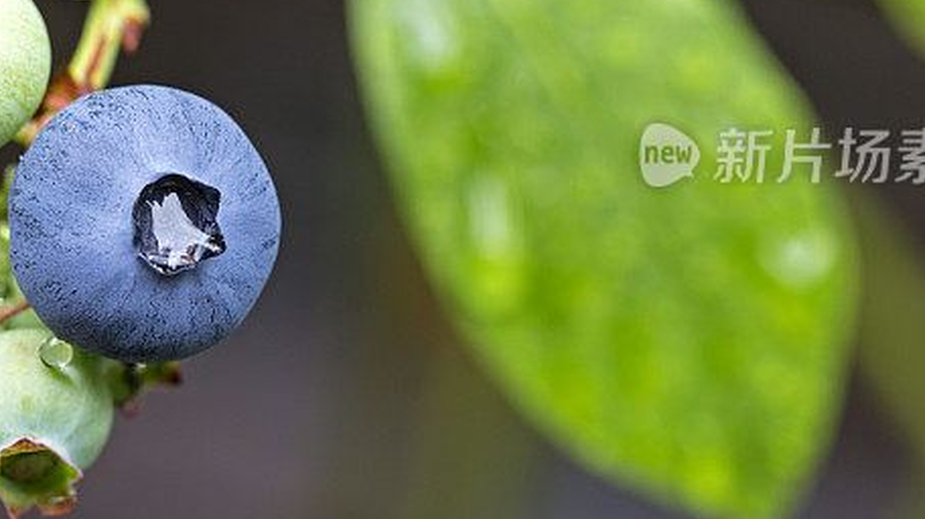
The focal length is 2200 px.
The width of the ripe blue blueberry at pixel (x=143, y=224) is 0.014 m.
The range from the camera to the ripe blue blueberry at pixel (x=143, y=224) is 0.112 m.
